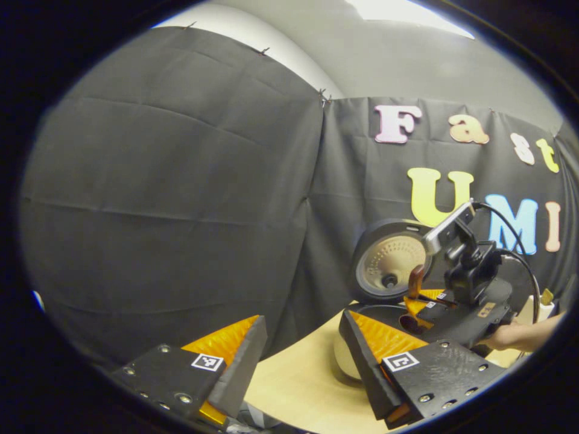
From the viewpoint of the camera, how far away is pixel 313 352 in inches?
16.35

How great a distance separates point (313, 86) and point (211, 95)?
1014 millimetres

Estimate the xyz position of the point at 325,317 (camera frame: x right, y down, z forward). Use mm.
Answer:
(209, 702, 1024)

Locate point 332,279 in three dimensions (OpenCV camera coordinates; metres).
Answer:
(0.236, 0.397, 1.006)

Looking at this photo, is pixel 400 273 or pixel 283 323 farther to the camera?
pixel 283 323

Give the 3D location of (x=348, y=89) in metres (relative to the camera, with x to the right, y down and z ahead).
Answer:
(0.974, -2.551, 2.559)

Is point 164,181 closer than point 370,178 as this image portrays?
Yes

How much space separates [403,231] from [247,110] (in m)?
0.855

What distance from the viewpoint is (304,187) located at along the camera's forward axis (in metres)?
1.111

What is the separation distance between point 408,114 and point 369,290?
4.067 feet

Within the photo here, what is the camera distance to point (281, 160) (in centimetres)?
96.4

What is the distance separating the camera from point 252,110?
0.790 m

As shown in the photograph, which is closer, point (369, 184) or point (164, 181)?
point (164, 181)

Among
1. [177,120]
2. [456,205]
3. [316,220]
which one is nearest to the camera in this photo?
[177,120]

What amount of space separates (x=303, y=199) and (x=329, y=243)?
32.6cm

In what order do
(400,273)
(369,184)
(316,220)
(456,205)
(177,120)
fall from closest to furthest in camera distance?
1. (400,273)
2. (177,120)
3. (456,205)
4. (369,184)
5. (316,220)

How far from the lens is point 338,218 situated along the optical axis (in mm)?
1027

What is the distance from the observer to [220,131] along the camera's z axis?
2.230 ft

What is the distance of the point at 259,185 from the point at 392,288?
712 millimetres

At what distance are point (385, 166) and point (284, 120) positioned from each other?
0.639 meters

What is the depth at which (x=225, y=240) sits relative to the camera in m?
0.738

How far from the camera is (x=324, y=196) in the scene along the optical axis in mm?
1101

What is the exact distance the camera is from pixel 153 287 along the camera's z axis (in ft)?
1.638
